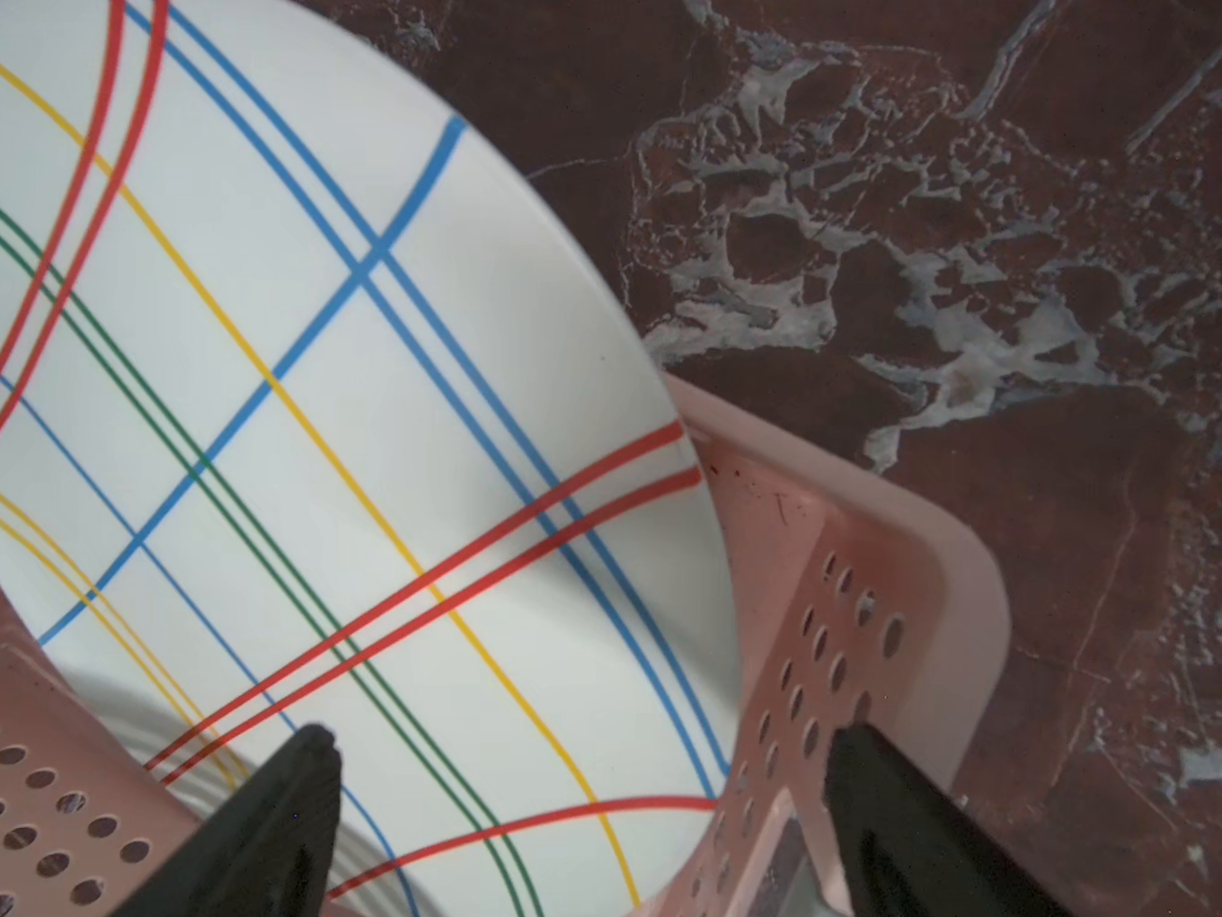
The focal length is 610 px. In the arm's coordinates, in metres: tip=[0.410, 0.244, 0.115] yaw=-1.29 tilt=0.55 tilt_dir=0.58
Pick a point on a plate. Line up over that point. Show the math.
Plate: at (317, 453)
Where the gripper would land: (616, 669)
Offset right in the picture ≈ -0.073 m
Offset up in the picture ≈ 0.044 m
Picture right, in the arm's axes = (cos(yaw), sin(yaw)) = (cos(-1.29), sin(-1.29)) = (0.277, -0.961)
Picture up, in the arm's axes = (-sin(yaw), cos(yaw)) = (0.961, 0.277)
Move = offset right × picture right + offset up × picture up = -0.073 × (0.277, -0.961) + 0.044 × (0.961, 0.277) = (0.022, 0.082) m
Target = tip + move = (0.410, 0.244) + (0.022, 0.082) = (0.432, 0.326) m
Length of the move = √(0.022² + 0.082²) = 0.085 m
Lined up already (within 0.02 m)? 0.085 ≥ 0.02, so no
